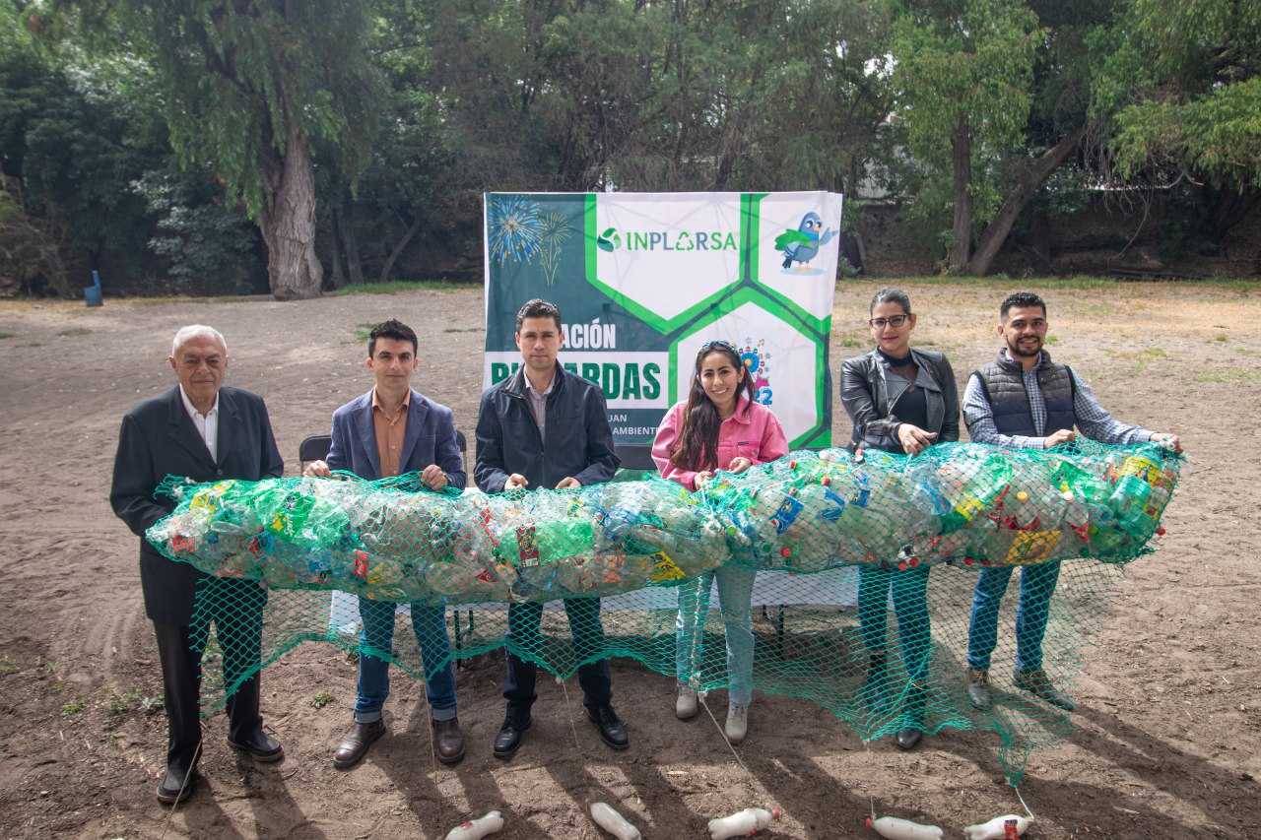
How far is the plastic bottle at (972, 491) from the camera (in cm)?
306.4
